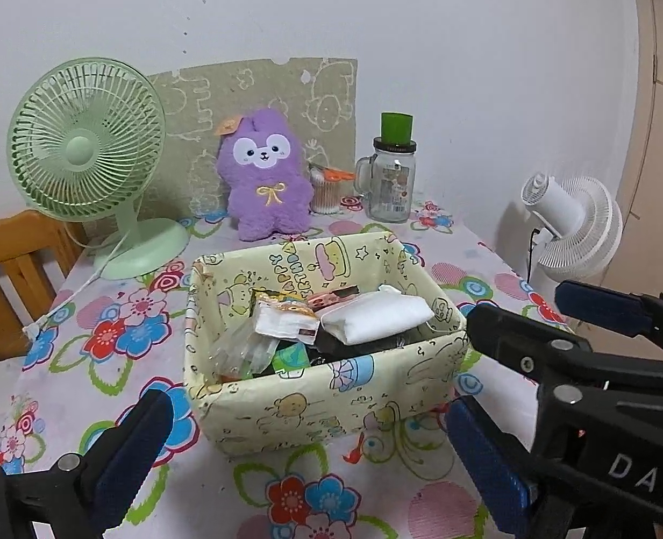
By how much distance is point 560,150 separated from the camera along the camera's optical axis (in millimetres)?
759

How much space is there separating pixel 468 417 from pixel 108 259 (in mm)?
513

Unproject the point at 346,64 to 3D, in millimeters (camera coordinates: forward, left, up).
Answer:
(526, -33, 380)

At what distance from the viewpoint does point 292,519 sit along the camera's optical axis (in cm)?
18.6

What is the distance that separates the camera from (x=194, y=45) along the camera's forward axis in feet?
1.417

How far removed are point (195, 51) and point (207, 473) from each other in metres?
0.597

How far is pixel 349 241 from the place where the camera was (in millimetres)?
323

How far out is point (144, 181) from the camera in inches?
14.61

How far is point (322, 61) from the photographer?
514mm

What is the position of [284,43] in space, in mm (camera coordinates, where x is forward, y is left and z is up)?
(477, 74, 399)

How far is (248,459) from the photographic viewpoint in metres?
0.225

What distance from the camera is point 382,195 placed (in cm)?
54.6

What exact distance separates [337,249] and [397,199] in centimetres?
26.5

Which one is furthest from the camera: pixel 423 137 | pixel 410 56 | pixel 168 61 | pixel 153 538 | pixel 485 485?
pixel 423 137

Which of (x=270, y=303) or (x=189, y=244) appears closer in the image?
(x=270, y=303)

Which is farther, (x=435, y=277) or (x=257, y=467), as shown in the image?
(x=435, y=277)

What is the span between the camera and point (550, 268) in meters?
0.686

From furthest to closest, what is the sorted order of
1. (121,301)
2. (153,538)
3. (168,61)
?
(168,61)
(121,301)
(153,538)

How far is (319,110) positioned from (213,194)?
255mm

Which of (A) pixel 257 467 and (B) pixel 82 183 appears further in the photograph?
(B) pixel 82 183

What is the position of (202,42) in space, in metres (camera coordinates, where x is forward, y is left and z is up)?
(0.433, 0.206, 0.393)

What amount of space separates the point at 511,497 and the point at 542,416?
0.081ft

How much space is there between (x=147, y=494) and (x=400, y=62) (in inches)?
29.27
